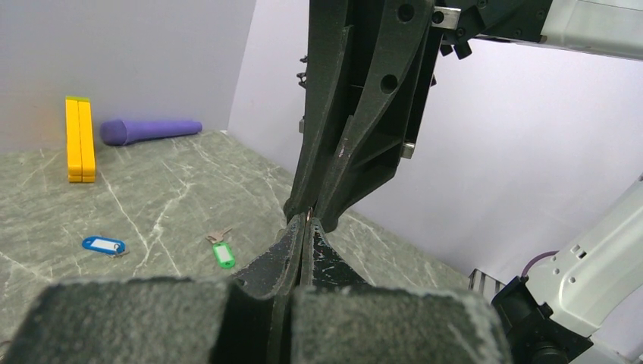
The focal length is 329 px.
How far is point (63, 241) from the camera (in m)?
0.398
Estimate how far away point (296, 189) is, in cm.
15.9
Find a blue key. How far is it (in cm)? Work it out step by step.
Location: (104, 245)
Opposite edges: (83, 241), (125, 249)
Size in the image = sqrt((125 - 83)^2 + (249 - 241)^2) = 43 px
Physical size ≈ 5.1 cm
Depth = focal length * physical size / size in the image = 329 * 5.1 / 43 = 39.0 cm
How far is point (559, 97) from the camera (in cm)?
54.2
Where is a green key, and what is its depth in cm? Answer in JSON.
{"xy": [222, 254], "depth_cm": 46.5}
